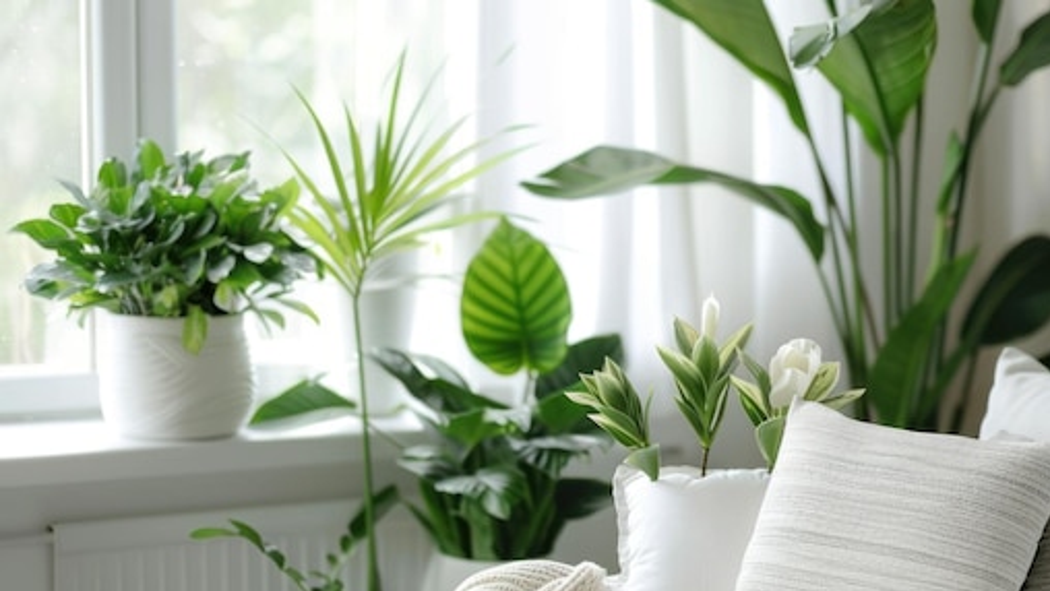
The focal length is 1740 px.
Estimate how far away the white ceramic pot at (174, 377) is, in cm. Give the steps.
Endpoints: (96, 375), (253, 375)
True size ≈ 26.6 cm
Apparent size = 253 - 96 = 157 px
Distance from the camera = focal length · true size / apparent size = 1740 · 26.6 / 157 = 294.8 cm
